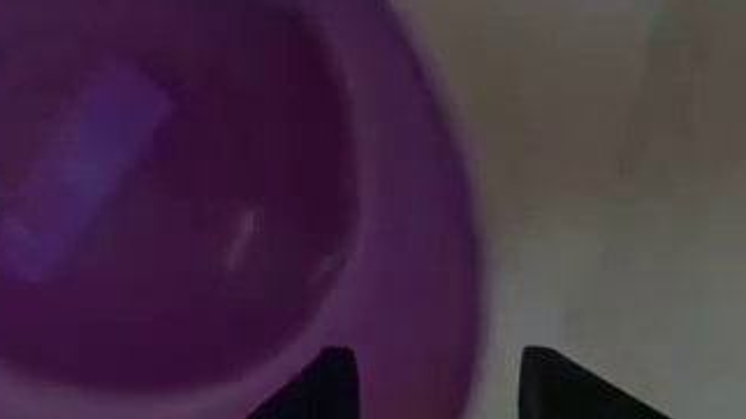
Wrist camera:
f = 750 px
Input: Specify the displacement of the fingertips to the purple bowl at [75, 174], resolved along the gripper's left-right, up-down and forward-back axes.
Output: 5.9 centimeters left, 2.6 centimeters up, 2.1 centimeters forward
